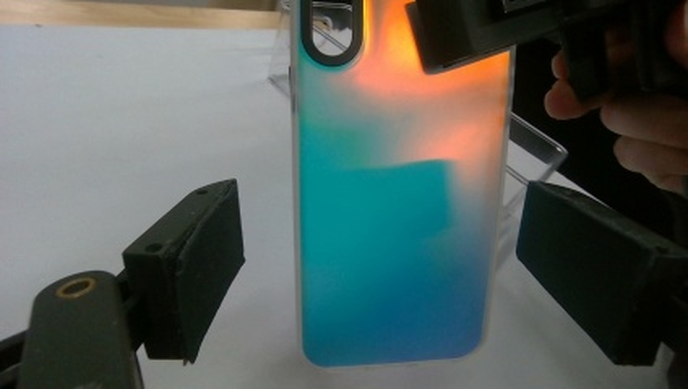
What depth does the camera see the spot at <166, 344> at? No need to be exact. Spell it out.
Answer: Three inches.
What depth does the camera see the spot at <318, 117> at? No need to be exact. Spell it out.
Answer: Four inches.
What depth does the camera see the spot at <72, 102> at? No need to be exact. Spell it out.
Answer: Nine inches.
What depth does the camera see the spot at <124, 177> at? No need to be exact. Spell it out.
Answer: Eight inches.
